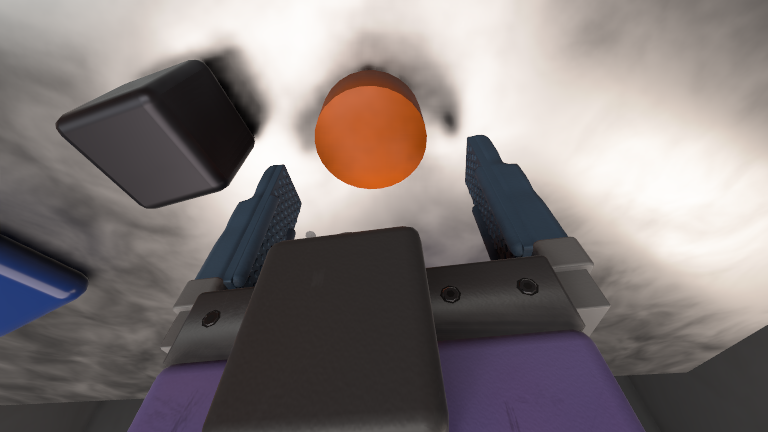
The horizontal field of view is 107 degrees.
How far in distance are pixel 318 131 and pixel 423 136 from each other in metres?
0.051

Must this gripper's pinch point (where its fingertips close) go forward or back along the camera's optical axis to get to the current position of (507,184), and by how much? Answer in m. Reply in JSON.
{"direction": "back", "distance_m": 0.047}

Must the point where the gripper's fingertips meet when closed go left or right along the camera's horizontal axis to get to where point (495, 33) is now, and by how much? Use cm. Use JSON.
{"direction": "right", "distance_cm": 5.7}

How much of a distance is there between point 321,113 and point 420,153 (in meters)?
0.052

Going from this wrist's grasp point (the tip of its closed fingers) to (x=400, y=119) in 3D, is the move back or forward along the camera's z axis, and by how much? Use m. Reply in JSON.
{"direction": "back", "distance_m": 0.026}

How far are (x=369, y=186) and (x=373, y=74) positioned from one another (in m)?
0.056

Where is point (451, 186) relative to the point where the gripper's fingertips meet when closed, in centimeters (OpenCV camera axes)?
(5.0, 0.3, 4.0)

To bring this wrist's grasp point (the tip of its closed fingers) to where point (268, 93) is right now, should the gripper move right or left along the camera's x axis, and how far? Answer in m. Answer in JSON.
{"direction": "left", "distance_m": 0.058}

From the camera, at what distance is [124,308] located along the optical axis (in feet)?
0.954

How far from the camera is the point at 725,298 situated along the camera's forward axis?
0.990ft

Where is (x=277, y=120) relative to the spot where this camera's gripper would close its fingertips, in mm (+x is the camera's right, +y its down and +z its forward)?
(-57, -31, 7)

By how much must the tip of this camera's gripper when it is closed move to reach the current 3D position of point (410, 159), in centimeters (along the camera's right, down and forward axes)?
(1.7, -0.5, -1.2)

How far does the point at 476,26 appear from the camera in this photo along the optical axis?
5.30 inches

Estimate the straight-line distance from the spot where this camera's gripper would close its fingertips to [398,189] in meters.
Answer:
0.043

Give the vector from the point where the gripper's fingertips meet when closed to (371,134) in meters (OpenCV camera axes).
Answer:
(-0.002, -0.014, -0.023)

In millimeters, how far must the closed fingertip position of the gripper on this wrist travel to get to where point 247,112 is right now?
80

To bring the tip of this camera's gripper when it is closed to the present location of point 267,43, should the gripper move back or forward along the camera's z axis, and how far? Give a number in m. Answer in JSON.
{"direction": "back", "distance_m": 0.019}

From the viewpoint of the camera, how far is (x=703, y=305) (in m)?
0.310

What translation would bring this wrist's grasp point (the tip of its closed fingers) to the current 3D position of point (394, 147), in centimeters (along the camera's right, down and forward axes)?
(0.9, -0.9, -1.8)

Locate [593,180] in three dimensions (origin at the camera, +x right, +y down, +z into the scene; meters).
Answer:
(0.144, -0.024, 0.196)
